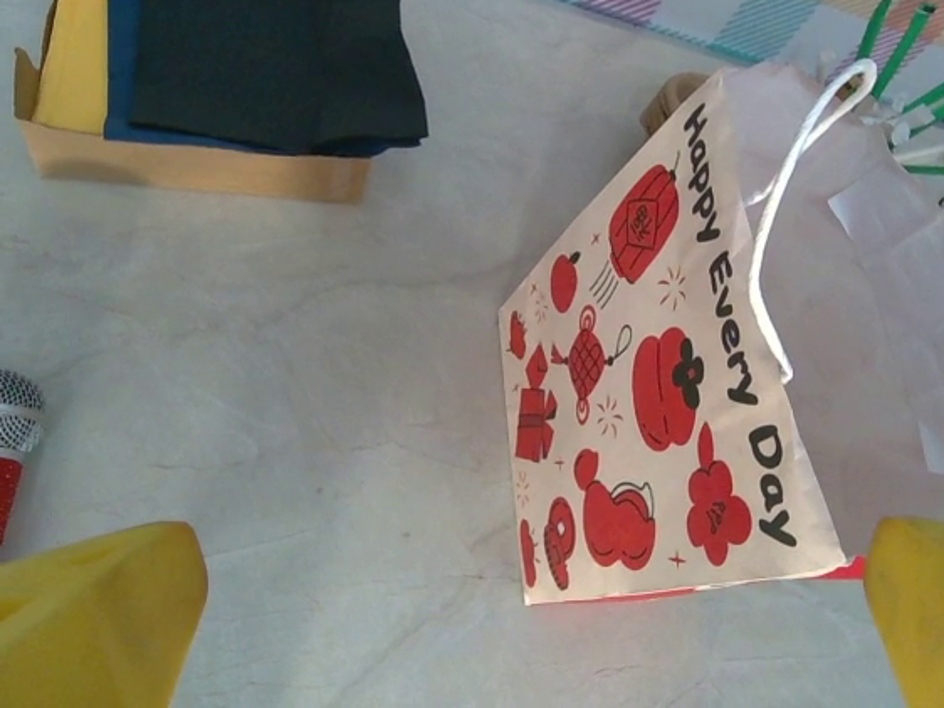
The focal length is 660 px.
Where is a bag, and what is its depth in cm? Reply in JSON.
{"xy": [699, 464], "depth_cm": 27.2}
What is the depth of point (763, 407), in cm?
23.8
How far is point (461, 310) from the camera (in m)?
0.50
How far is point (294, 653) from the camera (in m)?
0.36
